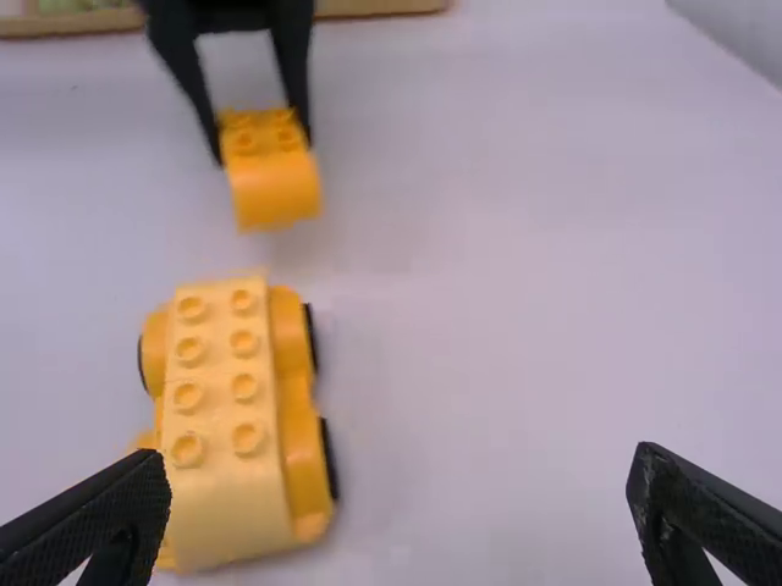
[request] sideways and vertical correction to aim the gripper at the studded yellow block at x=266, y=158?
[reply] That's 5 cm left and 4 cm up.
